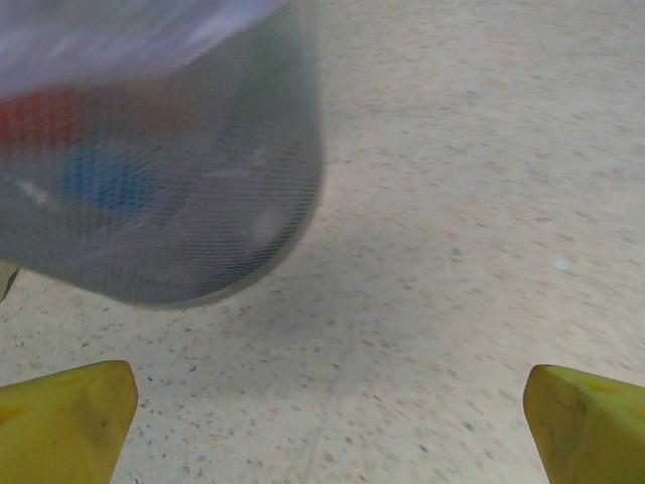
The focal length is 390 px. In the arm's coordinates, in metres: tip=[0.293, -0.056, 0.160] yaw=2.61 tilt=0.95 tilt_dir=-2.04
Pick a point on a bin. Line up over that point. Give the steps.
Bin: at (203, 202)
Spot straight below the gripper: (352, 419)
Error right in the image: about -0.061 m
Error up in the image: about 0.085 m
Image right, in the arm's axes = (cos(yaw), sin(yaw)) = (cos(2.61), sin(2.61)) = (-0.862, 0.507)
Image up, in the arm's axes = (-sin(yaw), cos(yaw)) = (-0.507, -0.862)
Move = error right * image right + error up * image up = -0.061 * (-0.862, 0.507) + 0.085 * (-0.507, -0.862) = (0.009, -0.104) m
New position = tip + move = (0.293, -0.056) + (0.009, -0.104) = (0.302, -0.160) m
Distance to move = sqrt(0.009^2 + (-0.104)^2) = 0.104 m
Lined up before moving (within 0.02 m)? 0.104 >= 0.02, so no
